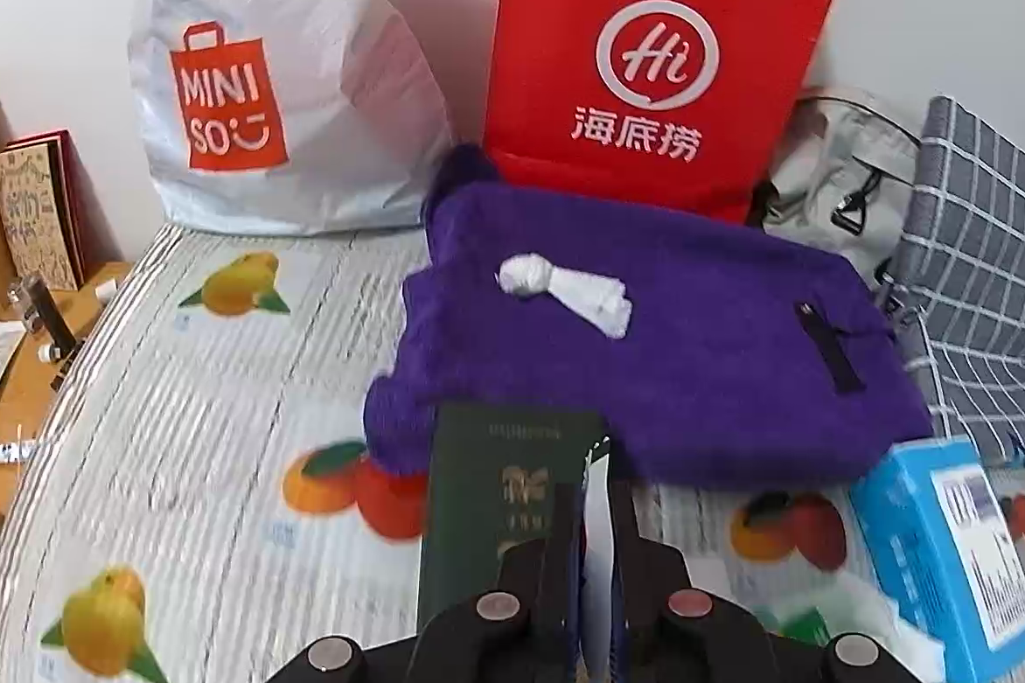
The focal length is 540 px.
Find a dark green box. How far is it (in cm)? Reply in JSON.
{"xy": [500, 499], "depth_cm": 20.6}
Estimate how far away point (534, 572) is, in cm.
8.3
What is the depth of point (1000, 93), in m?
0.44
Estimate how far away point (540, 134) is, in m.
0.38
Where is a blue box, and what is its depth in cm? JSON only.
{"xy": [945, 559], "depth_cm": 23.4}
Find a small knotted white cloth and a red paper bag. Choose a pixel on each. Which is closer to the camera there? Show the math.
Small knotted white cloth: pixel (569, 284), depth ≈ 36.2 cm
Red paper bag: pixel (647, 52), depth ≈ 32.6 cm
Compare the depths: 32.6 < 36.2
Answer: red paper bag
